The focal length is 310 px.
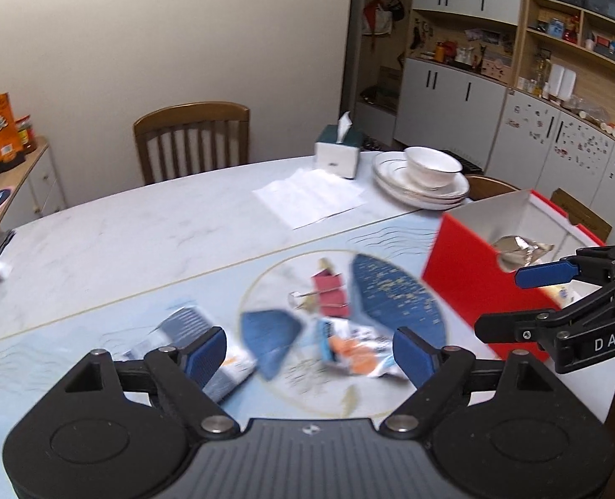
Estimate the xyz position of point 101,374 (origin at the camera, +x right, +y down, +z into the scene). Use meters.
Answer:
(-0.062, 0.037, 0.073)

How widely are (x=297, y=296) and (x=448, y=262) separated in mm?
192

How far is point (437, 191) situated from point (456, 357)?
1.753 ft

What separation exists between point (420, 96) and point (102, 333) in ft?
8.689

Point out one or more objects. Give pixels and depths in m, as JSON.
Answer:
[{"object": "red binder clip", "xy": [330, 291], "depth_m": 0.337}, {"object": "patterned placemat", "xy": [397, 295], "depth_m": 0.386}, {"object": "silver snack pouch", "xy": [351, 350], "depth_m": 0.302}, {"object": "dark-and-white packet", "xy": [185, 325], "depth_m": 0.262}]

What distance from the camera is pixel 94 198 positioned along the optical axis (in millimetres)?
1053

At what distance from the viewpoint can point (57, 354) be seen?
10.51 inches

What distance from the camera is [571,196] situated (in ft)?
4.408

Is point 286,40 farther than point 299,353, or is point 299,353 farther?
point 286,40

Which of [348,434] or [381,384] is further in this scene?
[381,384]

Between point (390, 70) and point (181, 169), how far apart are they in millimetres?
2229

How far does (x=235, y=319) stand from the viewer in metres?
0.342

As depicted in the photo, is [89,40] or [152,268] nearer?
[152,268]

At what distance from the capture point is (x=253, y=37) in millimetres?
1018

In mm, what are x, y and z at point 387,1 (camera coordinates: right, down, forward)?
(776, -2438, 2293)

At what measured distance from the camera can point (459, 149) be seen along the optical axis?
2.103 m

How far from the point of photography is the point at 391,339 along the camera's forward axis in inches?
12.90

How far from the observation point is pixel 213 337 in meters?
0.116
